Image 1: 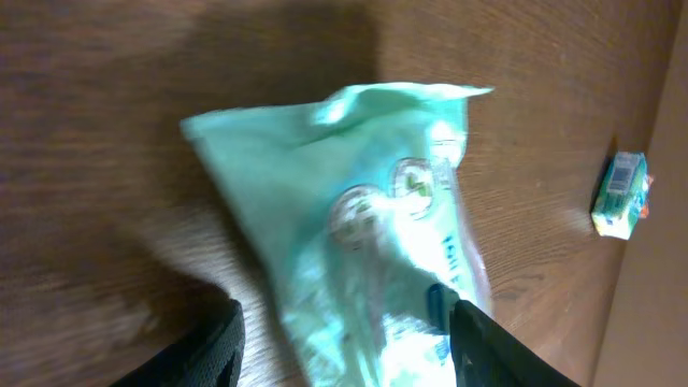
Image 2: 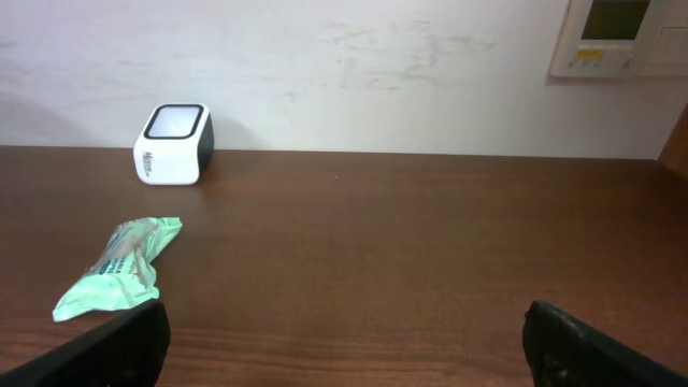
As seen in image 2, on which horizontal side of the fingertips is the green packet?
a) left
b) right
a
